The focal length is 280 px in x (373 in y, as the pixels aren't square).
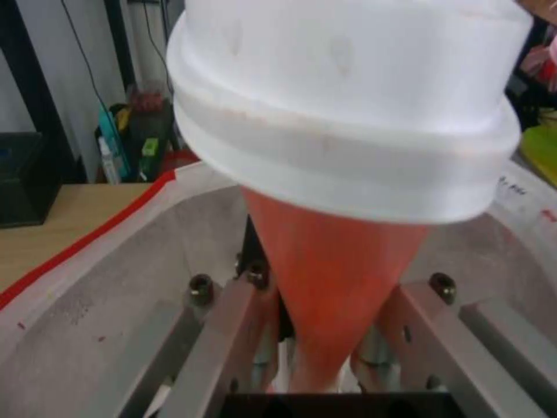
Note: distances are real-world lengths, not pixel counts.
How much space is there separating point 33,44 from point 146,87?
0.496 meters

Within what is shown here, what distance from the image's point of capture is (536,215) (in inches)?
8.93

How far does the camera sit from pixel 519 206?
0.774 feet

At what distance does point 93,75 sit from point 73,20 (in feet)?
0.426

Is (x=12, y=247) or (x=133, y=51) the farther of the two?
(x=133, y=51)

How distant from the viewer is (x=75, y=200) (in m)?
0.621

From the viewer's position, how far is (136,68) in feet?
4.217

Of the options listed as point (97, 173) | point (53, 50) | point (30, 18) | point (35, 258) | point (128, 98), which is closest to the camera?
point (35, 258)

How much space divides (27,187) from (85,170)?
32.9 cm

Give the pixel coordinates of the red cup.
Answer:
(330, 279)

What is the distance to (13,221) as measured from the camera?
0.553 metres

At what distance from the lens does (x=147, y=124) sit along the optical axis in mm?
1108

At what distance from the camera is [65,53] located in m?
0.776

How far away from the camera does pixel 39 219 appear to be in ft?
1.845

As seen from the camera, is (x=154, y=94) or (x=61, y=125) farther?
(x=154, y=94)

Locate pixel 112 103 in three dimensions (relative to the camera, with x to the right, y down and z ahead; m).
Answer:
(-0.622, -0.297, 1.044)

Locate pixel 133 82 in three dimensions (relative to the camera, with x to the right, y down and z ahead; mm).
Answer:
(-602, -390, 1154)

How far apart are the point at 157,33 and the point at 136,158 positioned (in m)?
0.760
